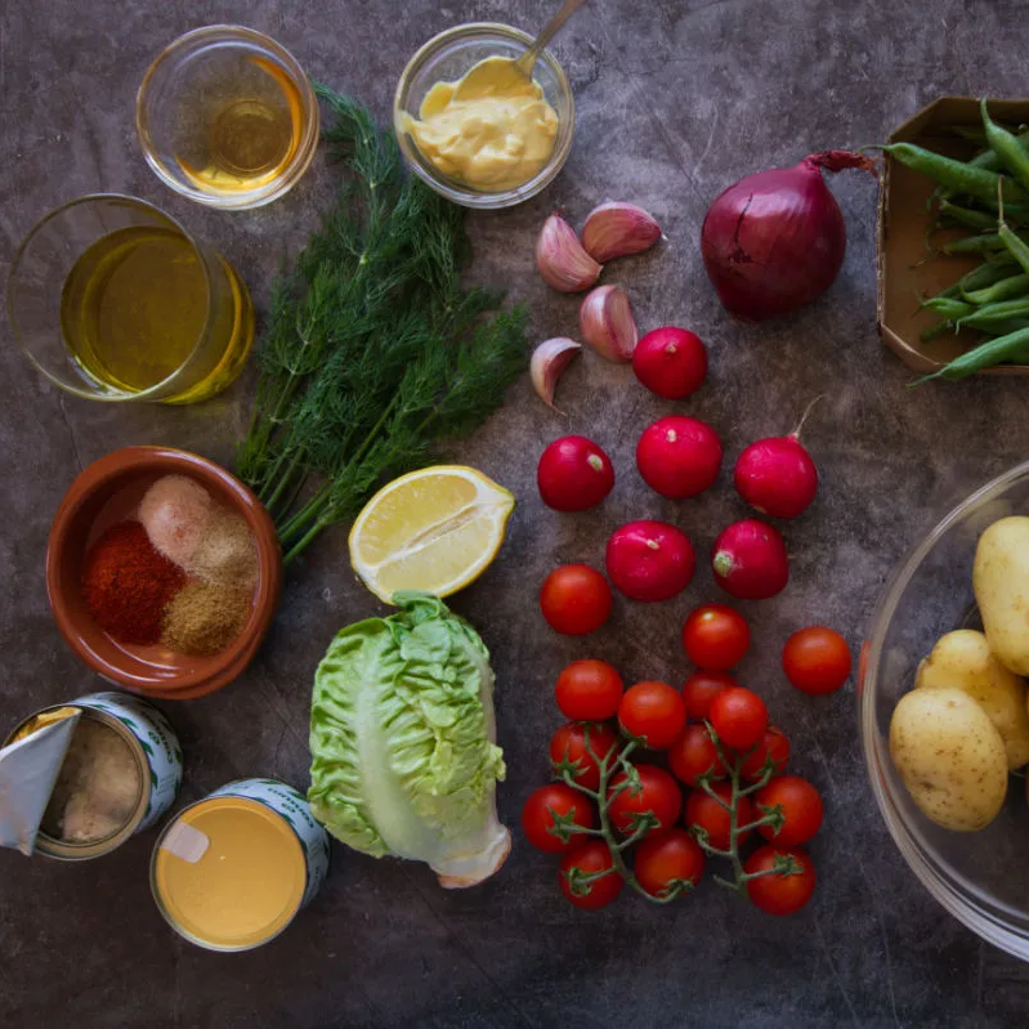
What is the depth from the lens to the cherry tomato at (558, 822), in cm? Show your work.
Edges: (521, 817), (594, 817)
True size across the view ≈ 3.3 cm
Apparent size = 594 − 521 = 73 px
Focal length ≈ 1440 px
Distance from the camera = focal length × true size ÷ apparent size = 1440 × 3.3 ÷ 73 = 65.1 cm
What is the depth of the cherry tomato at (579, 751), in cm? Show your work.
Edges: (592, 721), (592, 790)
True size across the view ≈ 3.1 cm
Apparent size = 790 − 721 = 69 px
Distance from the camera = focal length × true size ÷ apparent size = 1440 × 3.1 ÷ 69 = 64.7 cm
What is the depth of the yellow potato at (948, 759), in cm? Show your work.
Edges: (948, 688), (948, 830)
True size across the view ≈ 5.6 cm
Apparent size = 830 − 688 = 142 px
Distance from the camera = focal length × true size ÷ apparent size = 1440 × 5.6 ÷ 142 = 56.8 cm
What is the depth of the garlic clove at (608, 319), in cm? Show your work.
Edges: (610, 284), (610, 361)
True size across the view ≈ 3.5 cm
Apparent size = 361 − 284 = 77 px
Distance from the camera = focal length × true size ÷ apparent size = 1440 × 3.5 ÷ 77 = 65.5 cm
